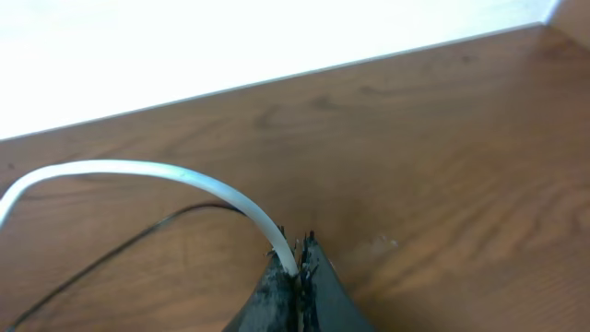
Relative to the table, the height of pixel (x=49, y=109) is 4.9 cm.
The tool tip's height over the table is 19.5 cm.
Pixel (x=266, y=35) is 7.9 cm above the table.
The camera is 29.0 cm above the table.
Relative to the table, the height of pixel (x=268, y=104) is 0.0 cm.
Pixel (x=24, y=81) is 9.4 cm above the table.
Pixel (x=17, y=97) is 7.6 cm above the table.
